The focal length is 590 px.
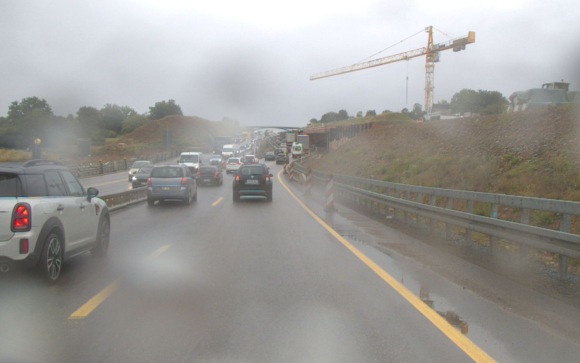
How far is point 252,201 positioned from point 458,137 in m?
17.8

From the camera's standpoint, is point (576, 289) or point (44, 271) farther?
point (576, 289)

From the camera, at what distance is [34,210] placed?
701cm

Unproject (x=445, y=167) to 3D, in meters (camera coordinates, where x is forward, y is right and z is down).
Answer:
(32.36, 8.49, -0.75)

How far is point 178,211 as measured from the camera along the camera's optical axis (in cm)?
2305

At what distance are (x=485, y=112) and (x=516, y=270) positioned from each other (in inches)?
1313

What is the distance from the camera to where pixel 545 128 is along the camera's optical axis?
27.6 metres

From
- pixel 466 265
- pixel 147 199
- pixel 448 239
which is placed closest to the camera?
pixel 466 265

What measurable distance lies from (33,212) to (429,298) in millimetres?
4901

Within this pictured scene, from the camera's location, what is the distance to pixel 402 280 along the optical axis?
27.3 ft

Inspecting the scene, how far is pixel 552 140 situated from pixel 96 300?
23468 millimetres

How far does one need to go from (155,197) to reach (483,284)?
55.1 ft

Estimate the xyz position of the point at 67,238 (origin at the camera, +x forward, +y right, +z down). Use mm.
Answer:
(8110, -3100, 750)

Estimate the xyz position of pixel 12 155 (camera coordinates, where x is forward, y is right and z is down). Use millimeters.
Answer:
(6718, -3217, -287)

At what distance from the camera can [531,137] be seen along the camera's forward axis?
1104 inches

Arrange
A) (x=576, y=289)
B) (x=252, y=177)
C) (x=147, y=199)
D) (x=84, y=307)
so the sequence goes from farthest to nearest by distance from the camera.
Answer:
(x=252, y=177) > (x=147, y=199) > (x=576, y=289) > (x=84, y=307)

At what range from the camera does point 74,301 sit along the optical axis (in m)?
6.82

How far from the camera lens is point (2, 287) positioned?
646 centimetres

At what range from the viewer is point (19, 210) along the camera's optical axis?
668cm

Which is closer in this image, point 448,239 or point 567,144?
point 448,239

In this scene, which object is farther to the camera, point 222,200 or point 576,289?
point 222,200

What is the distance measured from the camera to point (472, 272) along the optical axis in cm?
926

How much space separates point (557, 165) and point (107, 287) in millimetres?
18981
